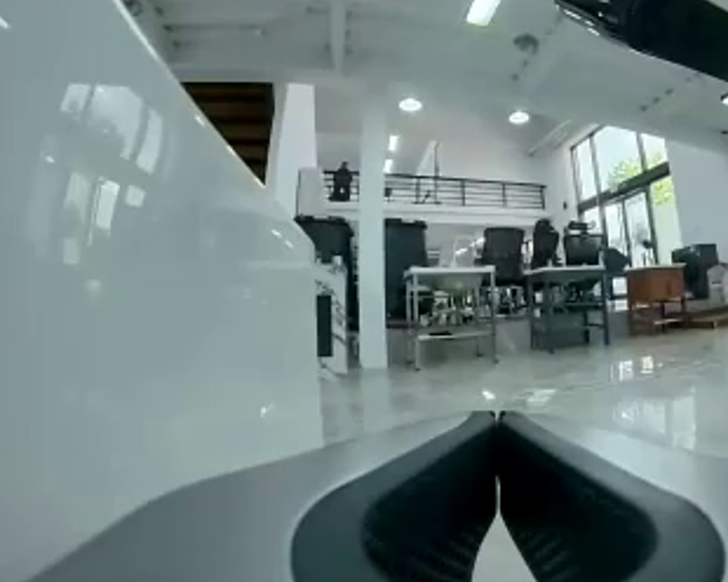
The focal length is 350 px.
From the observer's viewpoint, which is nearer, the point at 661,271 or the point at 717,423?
the point at 717,423

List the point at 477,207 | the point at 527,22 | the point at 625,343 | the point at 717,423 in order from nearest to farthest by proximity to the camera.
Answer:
the point at 717,423, the point at 527,22, the point at 625,343, the point at 477,207

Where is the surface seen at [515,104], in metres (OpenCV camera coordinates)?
(1.556, -2.055, 3.288)

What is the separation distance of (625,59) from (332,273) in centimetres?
359.5

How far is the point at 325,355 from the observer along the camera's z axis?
8.565 feet

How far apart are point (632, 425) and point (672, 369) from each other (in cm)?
106.1

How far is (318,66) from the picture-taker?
316.0 centimetres

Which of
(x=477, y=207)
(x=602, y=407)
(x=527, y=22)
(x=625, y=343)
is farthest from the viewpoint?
(x=477, y=207)

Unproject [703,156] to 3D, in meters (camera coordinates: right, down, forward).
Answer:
(5.214, -2.059, 3.606)

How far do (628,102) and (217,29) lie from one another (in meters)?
4.744

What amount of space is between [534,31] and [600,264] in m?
2.805

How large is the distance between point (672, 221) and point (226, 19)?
6399mm

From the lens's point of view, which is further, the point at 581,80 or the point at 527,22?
the point at 581,80

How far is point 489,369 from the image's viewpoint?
8.532 feet

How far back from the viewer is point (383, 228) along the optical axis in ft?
10.284

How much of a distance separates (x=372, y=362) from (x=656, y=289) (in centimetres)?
304.6

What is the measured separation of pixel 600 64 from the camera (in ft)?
8.704

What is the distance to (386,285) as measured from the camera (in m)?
3.322

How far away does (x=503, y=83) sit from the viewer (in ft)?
10.797

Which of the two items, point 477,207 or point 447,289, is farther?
point 477,207

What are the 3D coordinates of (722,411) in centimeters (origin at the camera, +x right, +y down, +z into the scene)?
(133.7, 56.4, 92.4)

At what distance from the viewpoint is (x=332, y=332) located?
261.7 centimetres

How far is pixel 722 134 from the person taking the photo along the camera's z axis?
3.240 meters
